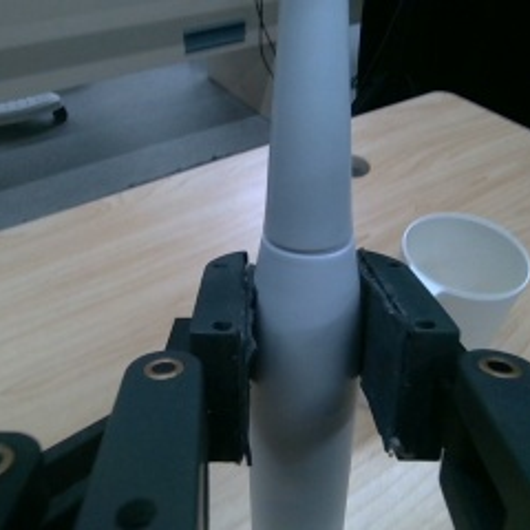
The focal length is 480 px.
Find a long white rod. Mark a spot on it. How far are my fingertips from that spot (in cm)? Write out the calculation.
Where the fingertips would meet: at (292, 297), depth ≈ 11.4 cm
Long white rod: at (305, 270), depth ≈ 8.6 cm
Forward = object depth − fingertip depth = 8.6 − 11.4 = -2.8 cm
Right of the fingertips ≈ 0.0 cm
Down from the fingertips ≈ -0.7 cm
Total distance = √(forward² + right² + down²) = √((-2.8)² + 0.0² + (-0.7)²) = 2.9 cm
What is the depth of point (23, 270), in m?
0.41
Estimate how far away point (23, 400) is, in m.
0.32
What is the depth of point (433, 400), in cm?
7.7
